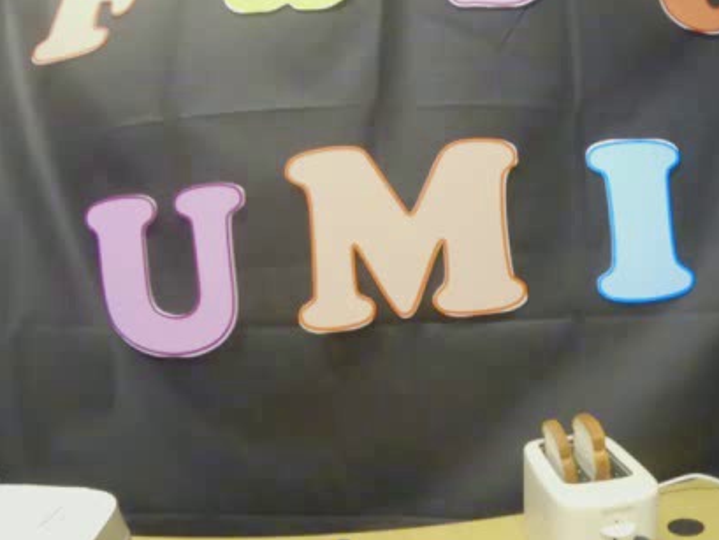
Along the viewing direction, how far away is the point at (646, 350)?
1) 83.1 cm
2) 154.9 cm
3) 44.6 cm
1

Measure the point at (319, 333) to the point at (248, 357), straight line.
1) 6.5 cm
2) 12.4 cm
2

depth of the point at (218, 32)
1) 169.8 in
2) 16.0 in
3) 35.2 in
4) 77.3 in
3

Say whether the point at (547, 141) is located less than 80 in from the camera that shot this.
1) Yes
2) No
1

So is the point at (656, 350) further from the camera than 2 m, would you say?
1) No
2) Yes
1

